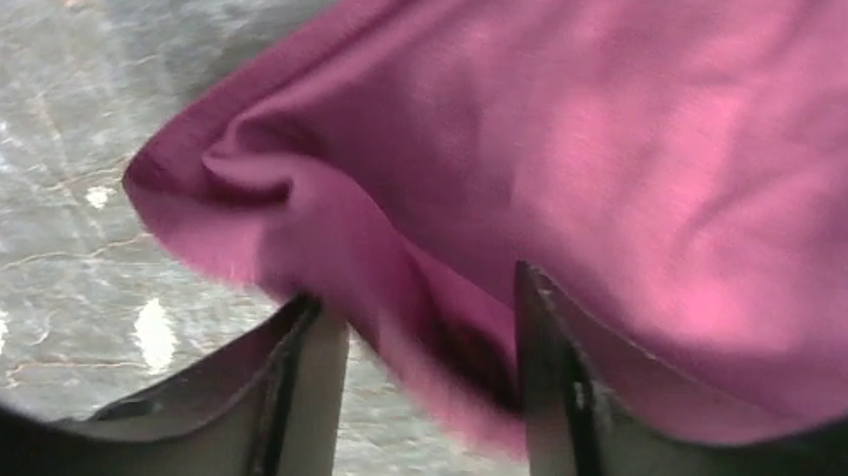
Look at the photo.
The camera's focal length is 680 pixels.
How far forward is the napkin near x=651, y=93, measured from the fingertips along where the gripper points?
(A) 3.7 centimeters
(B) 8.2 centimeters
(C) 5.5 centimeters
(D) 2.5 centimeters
D
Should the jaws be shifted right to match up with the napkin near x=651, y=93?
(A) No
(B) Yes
B
